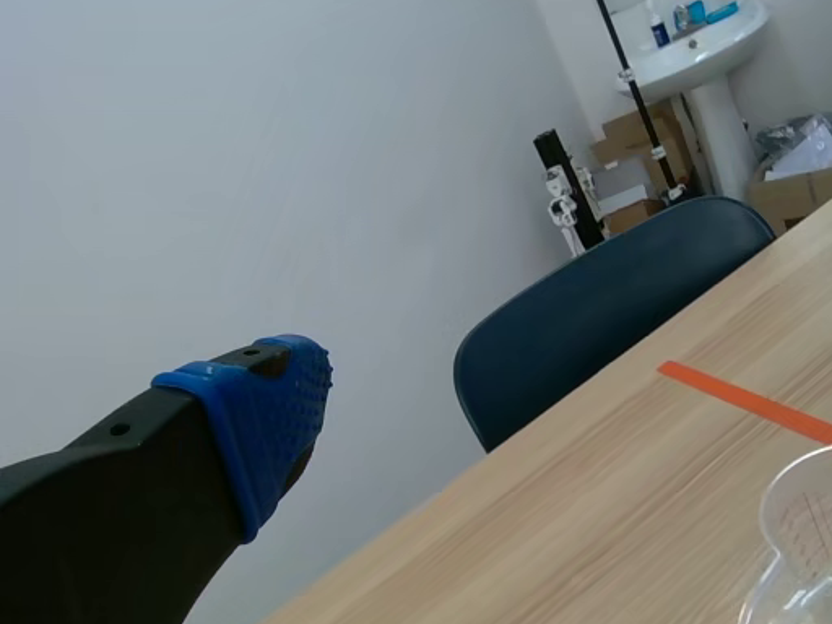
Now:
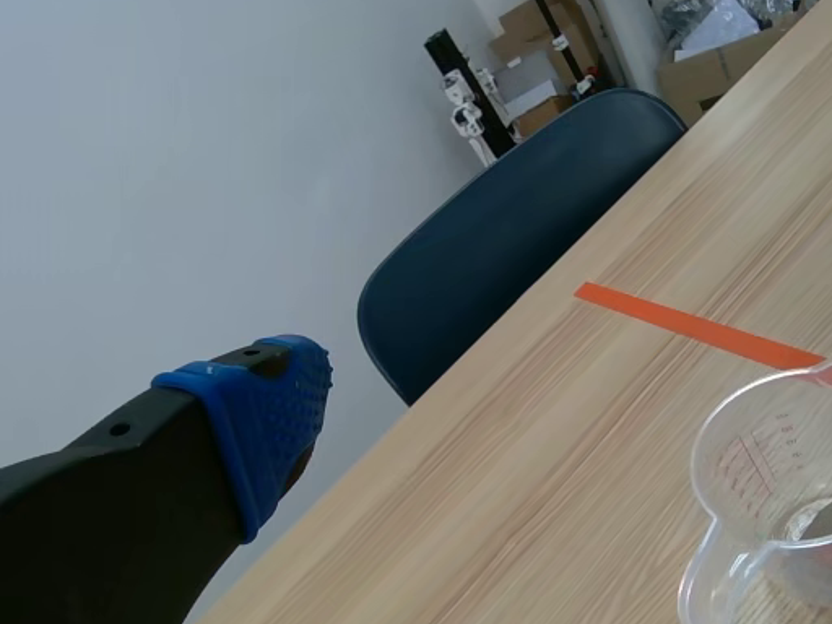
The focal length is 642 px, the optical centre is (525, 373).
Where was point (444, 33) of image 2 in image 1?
[552, 133]
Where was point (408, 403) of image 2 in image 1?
[487, 450]
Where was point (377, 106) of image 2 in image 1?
[484, 189]
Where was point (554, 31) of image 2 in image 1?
[654, 142]
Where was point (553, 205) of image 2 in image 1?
[644, 290]
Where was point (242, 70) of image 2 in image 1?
[375, 144]
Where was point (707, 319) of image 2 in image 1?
[781, 403]
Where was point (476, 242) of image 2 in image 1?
[570, 314]
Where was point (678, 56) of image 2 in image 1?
[768, 176]
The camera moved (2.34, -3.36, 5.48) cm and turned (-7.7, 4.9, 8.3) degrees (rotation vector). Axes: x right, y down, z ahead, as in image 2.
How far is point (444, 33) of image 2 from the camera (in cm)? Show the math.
Same point in image 1: (552, 133)
Lens distortion: small
Corrected for the turn = (552, 133) rotated by (7.7, -4.9, -8.3) degrees = (453, 31)
Disparity in x = 453 - 444 = 9 px, too small to triangulate
Depth by eye ≈ 175.7 cm
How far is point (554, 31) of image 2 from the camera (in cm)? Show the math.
Same point in image 1: (654, 142)
Lens distortion: small
Corrected for the turn = (654, 142) rotated by (7.7, -4.9, -8.3) degrees = (561, 29)
Disparity in x = 561 - 554 = 7 px, too small to triangulate
Depth by eye ≈ 185.9 cm
